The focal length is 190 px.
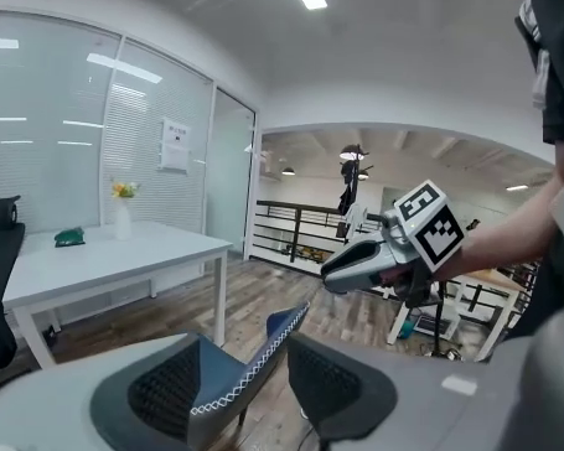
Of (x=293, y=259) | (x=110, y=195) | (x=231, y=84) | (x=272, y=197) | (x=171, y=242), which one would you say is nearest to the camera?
(x=171, y=242)

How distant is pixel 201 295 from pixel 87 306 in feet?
3.59

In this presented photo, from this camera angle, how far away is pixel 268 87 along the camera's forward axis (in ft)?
9.60

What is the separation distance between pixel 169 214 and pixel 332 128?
2468 millimetres

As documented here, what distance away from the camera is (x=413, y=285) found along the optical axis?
211 millimetres

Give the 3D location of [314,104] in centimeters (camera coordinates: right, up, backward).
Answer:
(52.9, 178.5, -258.5)

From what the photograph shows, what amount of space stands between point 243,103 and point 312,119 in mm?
1031

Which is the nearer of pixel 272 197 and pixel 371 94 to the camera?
pixel 371 94

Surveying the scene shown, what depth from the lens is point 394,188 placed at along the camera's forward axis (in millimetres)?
3101

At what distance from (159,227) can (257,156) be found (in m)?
2.13

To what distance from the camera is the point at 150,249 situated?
727mm

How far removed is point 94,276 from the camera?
390mm

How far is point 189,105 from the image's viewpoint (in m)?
1.67

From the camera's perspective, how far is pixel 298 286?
231.3cm

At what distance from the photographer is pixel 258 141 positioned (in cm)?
293.9

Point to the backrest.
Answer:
[242, 366]

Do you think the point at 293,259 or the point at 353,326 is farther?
the point at 293,259

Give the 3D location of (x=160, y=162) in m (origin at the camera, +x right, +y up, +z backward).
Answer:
(-1.114, 0.623, -1.488)
